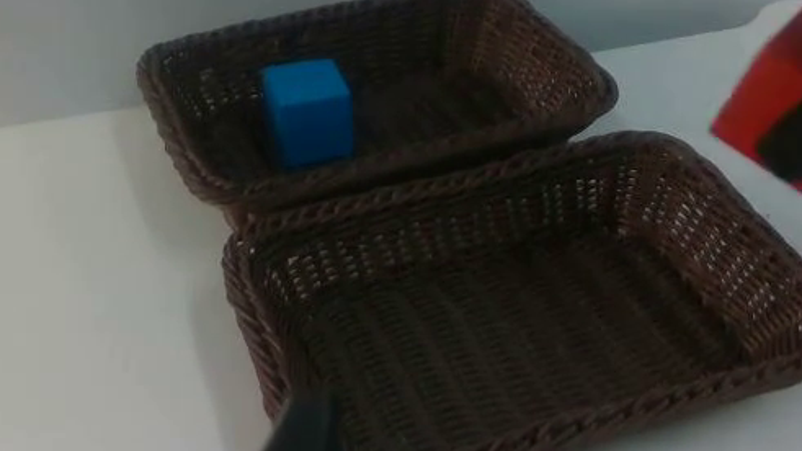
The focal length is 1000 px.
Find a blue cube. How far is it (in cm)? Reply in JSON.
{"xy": [307, 113], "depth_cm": 65.2}
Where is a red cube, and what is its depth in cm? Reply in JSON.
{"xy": [775, 92], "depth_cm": 40.7}
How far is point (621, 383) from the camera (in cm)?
53.7
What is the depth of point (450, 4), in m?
0.763
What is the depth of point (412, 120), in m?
0.723
